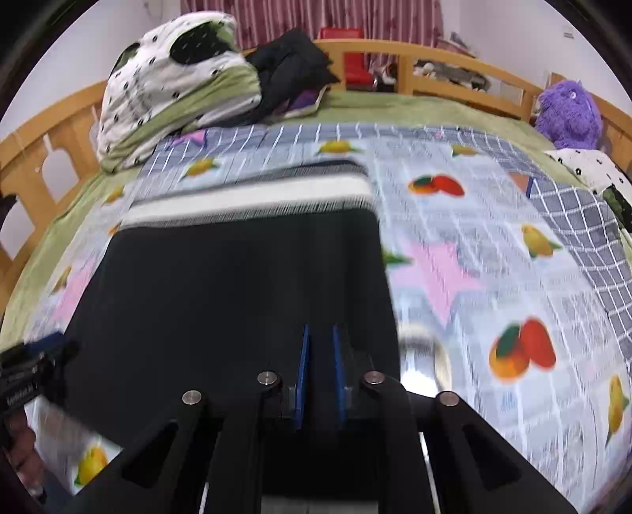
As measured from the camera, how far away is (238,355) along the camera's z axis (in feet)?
0.455

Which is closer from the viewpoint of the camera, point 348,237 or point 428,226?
point 348,237

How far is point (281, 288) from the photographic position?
0.510ft

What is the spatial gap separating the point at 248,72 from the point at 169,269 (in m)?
0.603

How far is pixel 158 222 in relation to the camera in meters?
0.214

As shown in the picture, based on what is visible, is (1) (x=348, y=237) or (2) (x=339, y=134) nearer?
(1) (x=348, y=237)

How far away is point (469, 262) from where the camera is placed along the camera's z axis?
0.687ft

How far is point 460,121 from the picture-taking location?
585mm

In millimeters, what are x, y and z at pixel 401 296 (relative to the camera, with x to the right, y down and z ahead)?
(67, 23, 193)

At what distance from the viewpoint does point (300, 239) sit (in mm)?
168

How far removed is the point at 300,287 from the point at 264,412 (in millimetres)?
95

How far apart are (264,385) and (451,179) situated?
36.0 cm

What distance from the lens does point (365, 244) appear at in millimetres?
158

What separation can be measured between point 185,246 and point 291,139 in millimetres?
360

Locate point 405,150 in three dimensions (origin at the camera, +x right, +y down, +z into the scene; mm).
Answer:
(147, -206, 369)

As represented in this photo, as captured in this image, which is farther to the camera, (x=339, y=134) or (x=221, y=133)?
(x=221, y=133)

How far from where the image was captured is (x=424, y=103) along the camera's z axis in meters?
0.666

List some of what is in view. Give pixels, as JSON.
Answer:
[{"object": "wooden bed rail", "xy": [442, 67]}]
